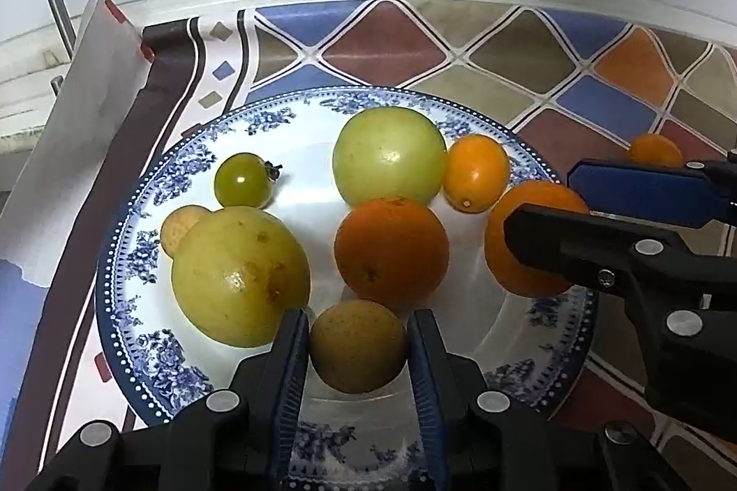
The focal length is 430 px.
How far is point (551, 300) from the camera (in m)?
0.157
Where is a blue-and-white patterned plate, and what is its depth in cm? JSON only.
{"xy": [356, 452], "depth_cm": 12.2}
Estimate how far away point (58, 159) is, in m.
0.202
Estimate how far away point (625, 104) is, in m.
0.273
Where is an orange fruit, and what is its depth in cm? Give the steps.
Pixel: (391, 244)
Edges: (339, 229), (445, 271)
Apparent size = sqrt((445 - 339)^2 + (271 - 229)^2) = 114 px
True size ≈ 4.1 cm
Distance from the camera = focal length * true size / apparent size = 430 * 4.1 / 114 = 15.5 cm
